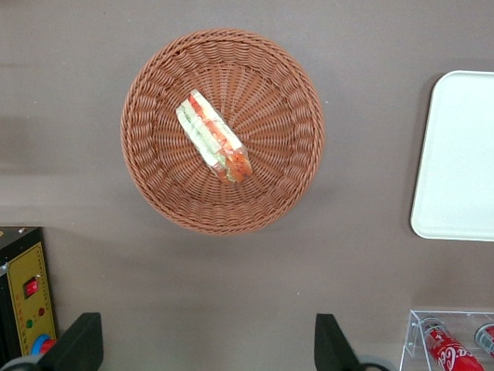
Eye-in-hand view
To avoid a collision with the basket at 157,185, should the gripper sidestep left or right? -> Right
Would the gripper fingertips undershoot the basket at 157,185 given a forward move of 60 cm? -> No
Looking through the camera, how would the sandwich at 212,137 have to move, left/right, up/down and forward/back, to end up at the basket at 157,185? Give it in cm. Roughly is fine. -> Left by 9 cm, down by 6 cm and forward by 9 cm
